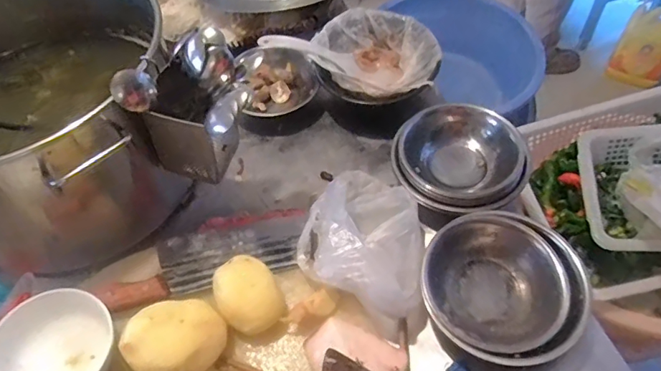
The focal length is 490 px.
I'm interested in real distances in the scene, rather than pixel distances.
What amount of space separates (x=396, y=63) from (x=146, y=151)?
1.246 ft

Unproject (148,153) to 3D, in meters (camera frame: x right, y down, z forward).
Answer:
(-0.206, -0.036, 0.560)

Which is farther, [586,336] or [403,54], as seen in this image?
[403,54]

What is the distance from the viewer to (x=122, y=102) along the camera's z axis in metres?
0.48

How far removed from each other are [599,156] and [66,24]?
2.656 feet

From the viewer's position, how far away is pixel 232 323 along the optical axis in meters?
0.50

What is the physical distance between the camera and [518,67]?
1180 millimetres

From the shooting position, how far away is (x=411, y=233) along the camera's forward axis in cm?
53.5

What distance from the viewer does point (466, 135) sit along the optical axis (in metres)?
0.63

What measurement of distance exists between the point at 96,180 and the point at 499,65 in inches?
39.60

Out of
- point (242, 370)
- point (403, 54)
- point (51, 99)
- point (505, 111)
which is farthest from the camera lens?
point (505, 111)

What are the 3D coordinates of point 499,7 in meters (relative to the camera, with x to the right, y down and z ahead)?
(0.405, -0.427, 1.159)

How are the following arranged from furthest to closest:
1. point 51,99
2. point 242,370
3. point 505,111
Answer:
point 505,111 → point 51,99 → point 242,370

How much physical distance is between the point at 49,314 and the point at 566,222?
71.4cm

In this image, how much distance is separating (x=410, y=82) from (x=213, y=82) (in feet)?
0.99

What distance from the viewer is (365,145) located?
2.299ft

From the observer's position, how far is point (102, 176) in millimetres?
566

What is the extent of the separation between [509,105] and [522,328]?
808mm

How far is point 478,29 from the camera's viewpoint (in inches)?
48.72

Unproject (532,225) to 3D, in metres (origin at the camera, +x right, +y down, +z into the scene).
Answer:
(0.226, 0.045, 0.544)

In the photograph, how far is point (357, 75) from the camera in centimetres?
72.0

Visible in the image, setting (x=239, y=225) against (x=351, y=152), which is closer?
(x=239, y=225)

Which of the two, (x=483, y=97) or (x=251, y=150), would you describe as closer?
(x=251, y=150)
